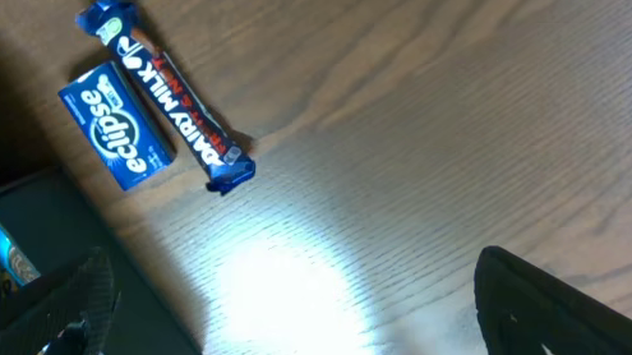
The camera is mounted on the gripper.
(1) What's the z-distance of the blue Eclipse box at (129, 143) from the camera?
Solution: The camera is 26.7 centimeters from the blue Eclipse box at (129, 143).
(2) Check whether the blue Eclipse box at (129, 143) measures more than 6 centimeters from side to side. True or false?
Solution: false
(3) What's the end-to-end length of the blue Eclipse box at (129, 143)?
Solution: Probably 7.5 centimeters.
